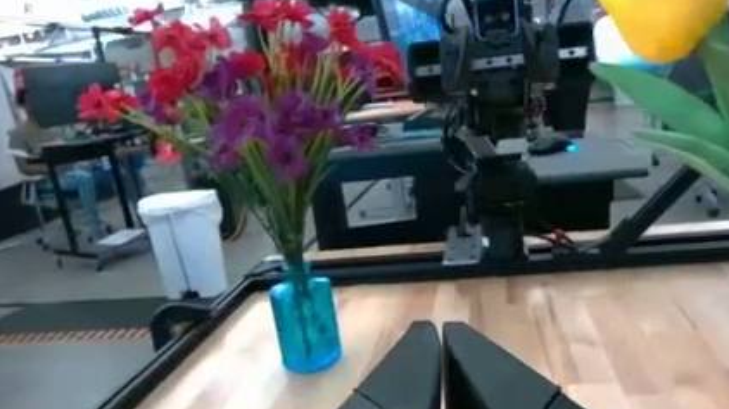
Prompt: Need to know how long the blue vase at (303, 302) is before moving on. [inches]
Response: 4.3 inches

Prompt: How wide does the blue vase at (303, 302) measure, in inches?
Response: 2.4 inches

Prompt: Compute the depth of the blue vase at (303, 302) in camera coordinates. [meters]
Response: 0.557 meters

